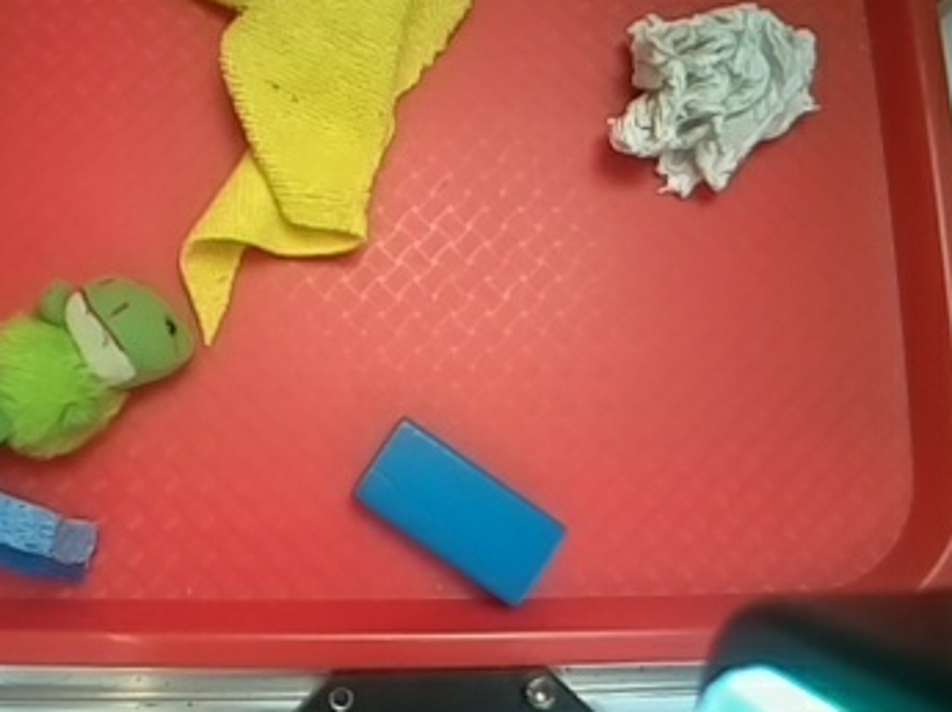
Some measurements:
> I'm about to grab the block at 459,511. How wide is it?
Somewhere near 1.2 in.
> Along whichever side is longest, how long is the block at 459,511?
close to 2.5 in
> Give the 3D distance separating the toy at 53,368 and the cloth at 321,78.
They're about 4.9 in apart.
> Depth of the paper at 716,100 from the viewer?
The camera is 11.4 in from the paper at 716,100.
